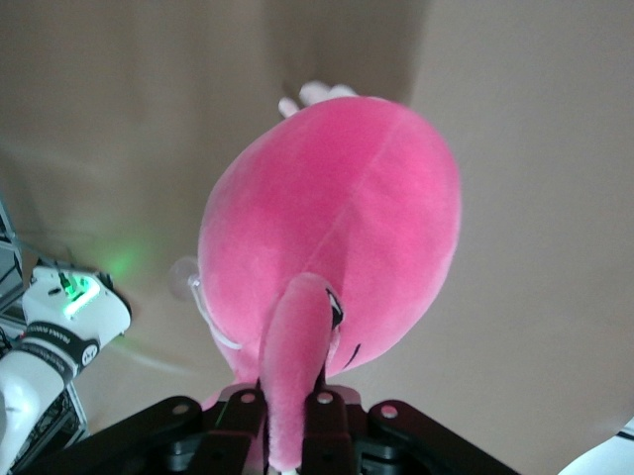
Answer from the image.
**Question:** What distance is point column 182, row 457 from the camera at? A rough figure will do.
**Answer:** Close to 11 cm.

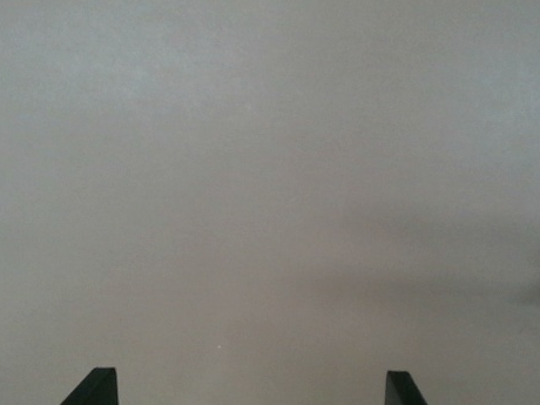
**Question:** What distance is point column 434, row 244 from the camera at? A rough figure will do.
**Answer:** Close to 59 cm.

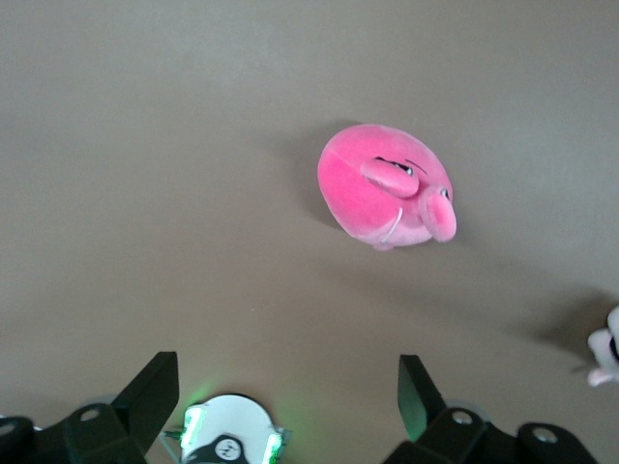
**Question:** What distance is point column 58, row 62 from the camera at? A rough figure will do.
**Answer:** Close to 54 cm.

